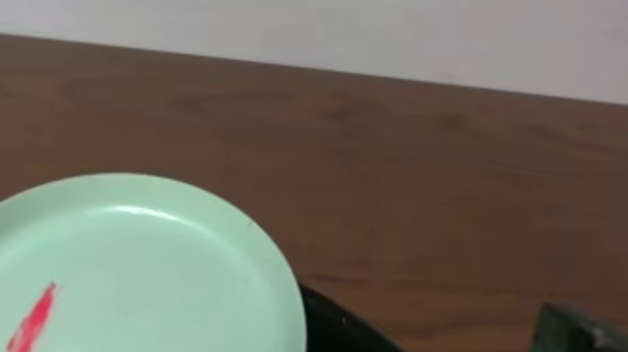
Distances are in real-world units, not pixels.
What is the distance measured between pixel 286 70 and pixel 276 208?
0.227 m

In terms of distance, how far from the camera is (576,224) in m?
0.452

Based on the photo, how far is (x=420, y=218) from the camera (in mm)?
430

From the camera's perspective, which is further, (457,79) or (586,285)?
(457,79)

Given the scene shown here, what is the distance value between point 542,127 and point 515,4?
0.113 meters

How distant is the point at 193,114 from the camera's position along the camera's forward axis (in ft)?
1.666

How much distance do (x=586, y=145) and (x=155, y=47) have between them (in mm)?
394

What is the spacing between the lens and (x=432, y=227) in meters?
0.424

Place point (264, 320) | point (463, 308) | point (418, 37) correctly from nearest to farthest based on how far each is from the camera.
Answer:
point (264, 320), point (463, 308), point (418, 37)

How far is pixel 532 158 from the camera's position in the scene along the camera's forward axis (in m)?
0.520

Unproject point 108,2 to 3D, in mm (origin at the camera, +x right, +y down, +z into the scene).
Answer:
(-201, -170, 581)

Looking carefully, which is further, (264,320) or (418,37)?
(418,37)

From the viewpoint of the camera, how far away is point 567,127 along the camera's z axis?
57.4 cm

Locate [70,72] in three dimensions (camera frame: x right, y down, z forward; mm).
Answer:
(-224, -96, 544)

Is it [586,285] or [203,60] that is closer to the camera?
[586,285]

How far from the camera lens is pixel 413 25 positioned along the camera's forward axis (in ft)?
1.946

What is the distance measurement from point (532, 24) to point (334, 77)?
0.592ft

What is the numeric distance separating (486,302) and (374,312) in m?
0.065

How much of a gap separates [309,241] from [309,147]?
11.4 centimetres

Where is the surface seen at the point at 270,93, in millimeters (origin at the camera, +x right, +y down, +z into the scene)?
(-40, -74, 557)

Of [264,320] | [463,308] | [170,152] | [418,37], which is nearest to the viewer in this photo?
[264,320]

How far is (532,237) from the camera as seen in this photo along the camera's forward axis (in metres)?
0.432

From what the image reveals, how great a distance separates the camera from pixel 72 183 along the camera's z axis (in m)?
0.325
